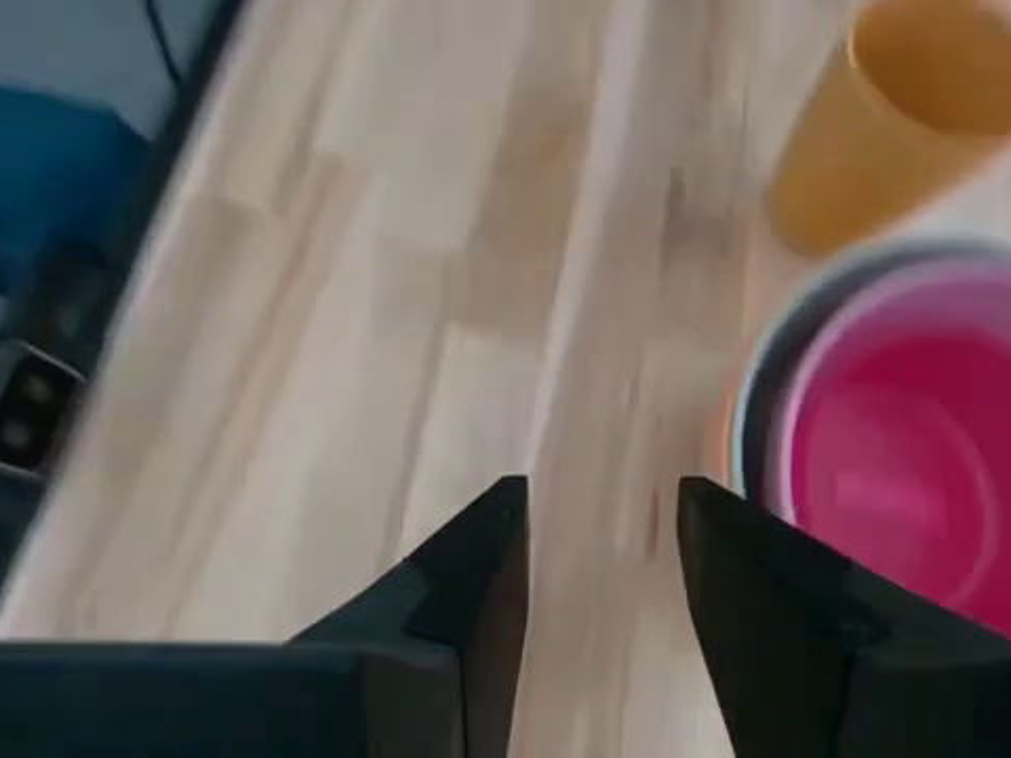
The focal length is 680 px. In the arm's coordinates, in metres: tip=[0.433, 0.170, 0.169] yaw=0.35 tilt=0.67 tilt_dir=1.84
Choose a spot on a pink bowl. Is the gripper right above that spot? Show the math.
Pink bowl: at (990, 455)
Going straight down, the gripper lands at: (538, 564)
Offset right in the image ~ 0.180 m
Offset up in the image ~ 0.042 m
Image right, in the arm's axes = (cos(yaw), sin(yaw)) = (cos(0.35), sin(0.35)) = (0.939, 0.343)
Image up, in the arm's axes = (-sin(yaw), cos(yaw)) = (-0.343, 0.939)
Move = offset right * image right + offset up * image up = 0.180 * (0.939, 0.343) + 0.042 * (-0.343, 0.939) = (0.155, 0.101) m
Goal = tip + move = (0.433, 0.170) + (0.155, 0.101) = (0.588, 0.271) m
Length of the move = sqrt(0.155**2 + 0.101**2) = 0.185 m
Lined up (within 0.02 m)? 0.185 >= 0.02, so no
